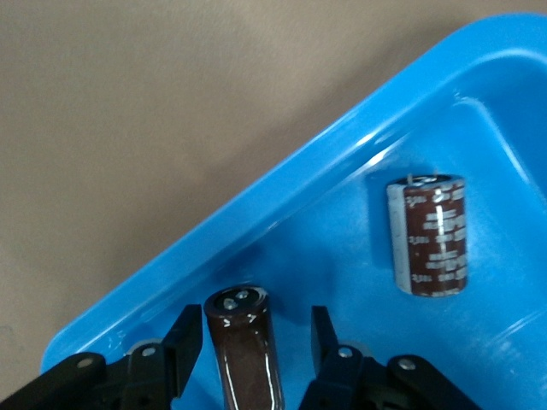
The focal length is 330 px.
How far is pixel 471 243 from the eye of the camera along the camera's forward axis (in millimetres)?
155

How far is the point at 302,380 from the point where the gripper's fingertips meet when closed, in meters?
0.039

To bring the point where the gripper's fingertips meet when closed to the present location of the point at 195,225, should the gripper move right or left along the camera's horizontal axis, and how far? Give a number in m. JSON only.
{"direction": "left", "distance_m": 0.029}

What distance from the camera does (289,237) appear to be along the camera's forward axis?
156 millimetres

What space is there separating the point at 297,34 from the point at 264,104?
1.27 inches

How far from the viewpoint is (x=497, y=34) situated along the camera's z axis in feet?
0.357

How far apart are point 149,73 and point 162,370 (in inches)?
4.79

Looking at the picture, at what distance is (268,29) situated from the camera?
14.1 centimetres

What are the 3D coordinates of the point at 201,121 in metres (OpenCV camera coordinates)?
(-0.034, -0.040, 0.151)

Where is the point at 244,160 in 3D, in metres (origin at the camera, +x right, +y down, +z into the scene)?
(-0.015, -0.022, 0.154)

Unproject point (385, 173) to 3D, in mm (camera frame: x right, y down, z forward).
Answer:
(49, -16, 149)

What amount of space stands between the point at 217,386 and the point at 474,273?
0.145 m

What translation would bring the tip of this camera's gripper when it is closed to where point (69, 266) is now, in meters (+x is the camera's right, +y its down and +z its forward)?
(-0.096, -0.033, 0.005)

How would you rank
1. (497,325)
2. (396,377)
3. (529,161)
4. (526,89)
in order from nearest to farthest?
1. (396,377)
2. (526,89)
3. (529,161)
4. (497,325)

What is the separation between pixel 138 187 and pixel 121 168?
0.012 meters

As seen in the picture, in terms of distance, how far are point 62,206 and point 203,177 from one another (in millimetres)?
73

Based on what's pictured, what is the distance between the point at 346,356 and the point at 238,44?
13.2 centimetres

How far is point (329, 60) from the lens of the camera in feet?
0.470

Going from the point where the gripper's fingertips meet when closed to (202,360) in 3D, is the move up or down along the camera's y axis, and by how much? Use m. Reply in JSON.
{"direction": "down", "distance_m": 0.019}

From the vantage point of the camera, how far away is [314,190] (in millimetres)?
135

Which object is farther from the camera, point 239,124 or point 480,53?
point 239,124

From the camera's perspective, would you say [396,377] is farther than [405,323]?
No

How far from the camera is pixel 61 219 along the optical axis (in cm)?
16.4

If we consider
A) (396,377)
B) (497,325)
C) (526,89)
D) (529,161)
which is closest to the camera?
(396,377)

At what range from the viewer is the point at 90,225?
0.164m

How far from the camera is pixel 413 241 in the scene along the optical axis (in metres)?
0.132

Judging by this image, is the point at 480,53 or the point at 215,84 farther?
the point at 215,84
